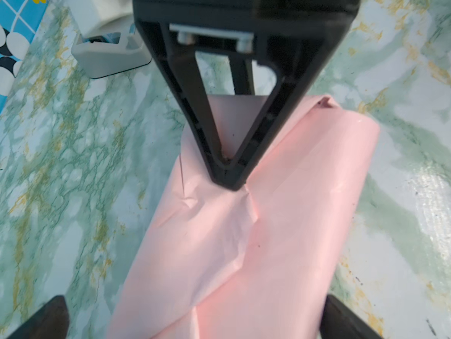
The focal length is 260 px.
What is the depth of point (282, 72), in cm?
8.0
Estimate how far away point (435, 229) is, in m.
0.19
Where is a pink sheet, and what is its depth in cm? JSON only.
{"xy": [212, 332], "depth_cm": 10.3}
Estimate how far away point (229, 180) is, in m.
0.12
